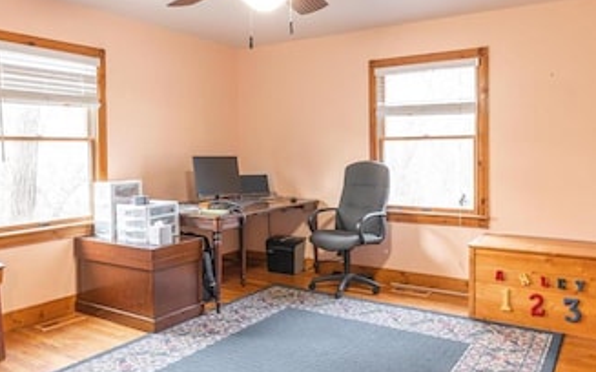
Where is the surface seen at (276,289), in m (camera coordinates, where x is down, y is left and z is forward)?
(0.93, 0.20, 4.68)

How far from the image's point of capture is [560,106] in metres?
4.03

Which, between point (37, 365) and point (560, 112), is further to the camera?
point (560, 112)

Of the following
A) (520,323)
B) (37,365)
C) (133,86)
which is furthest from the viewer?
(133,86)

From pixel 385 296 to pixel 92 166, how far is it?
2713 millimetres

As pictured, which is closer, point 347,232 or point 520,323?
point 520,323

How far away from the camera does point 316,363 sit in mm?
3078

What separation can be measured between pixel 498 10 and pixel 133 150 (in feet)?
10.9

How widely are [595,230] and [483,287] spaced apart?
101 centimetres

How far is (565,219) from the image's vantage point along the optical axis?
4091 millimetres

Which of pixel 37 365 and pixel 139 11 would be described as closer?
pixel 37 365

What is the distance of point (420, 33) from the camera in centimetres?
457

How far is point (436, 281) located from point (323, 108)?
199 centimetres

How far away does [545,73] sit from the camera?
13.3ft

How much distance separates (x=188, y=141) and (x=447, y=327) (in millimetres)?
2929

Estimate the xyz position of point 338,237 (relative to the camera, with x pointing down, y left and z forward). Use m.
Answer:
(0.44, -0.34, 4.41)

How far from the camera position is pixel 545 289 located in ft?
11.9

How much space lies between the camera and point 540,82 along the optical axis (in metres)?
4.09

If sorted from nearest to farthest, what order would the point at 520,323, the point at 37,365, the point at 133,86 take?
the point at 37,365 → the point at 520,323 → the point at 133,86

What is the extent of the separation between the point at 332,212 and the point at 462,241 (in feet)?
4.23

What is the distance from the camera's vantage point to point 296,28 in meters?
4.73

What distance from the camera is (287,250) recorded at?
5.04 meters

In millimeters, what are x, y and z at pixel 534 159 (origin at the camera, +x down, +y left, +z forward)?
(-221, -1917, 4163)
